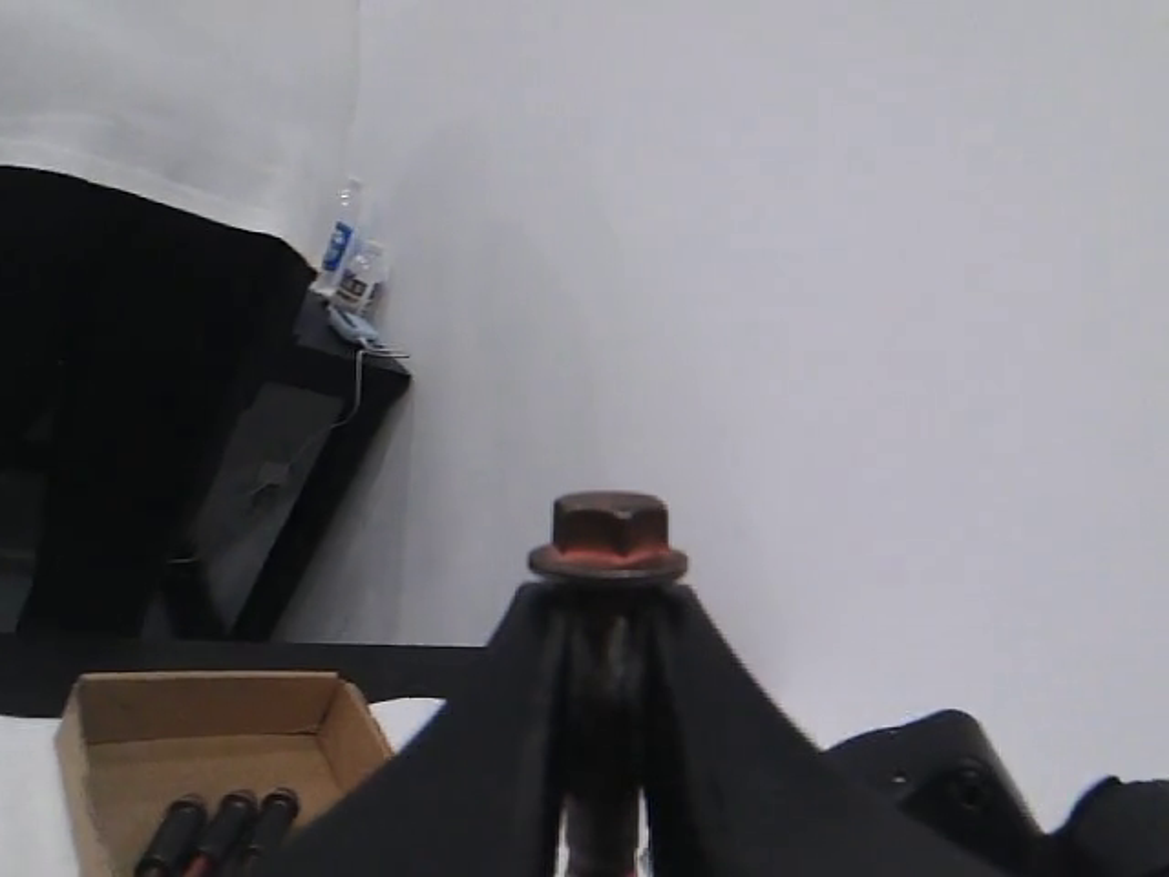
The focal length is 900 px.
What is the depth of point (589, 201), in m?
1.190
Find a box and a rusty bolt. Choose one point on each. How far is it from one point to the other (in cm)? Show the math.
Box: at (143, 739), depth ≈ 49.9 cm
Rusty bolt: at (610, 534), depth ≈ 10.7 cm
Offset across the image ≈ 29.8 cm
Depth offset = 49.9 - 10.7 = 39.2 cm
Distance = sqrt(offset across the image^2 + depth offset^2) = sqrt(29.8^2 + 39.2^2) = 49.2 cm
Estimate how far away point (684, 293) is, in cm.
103.2
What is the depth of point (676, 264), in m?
1.048
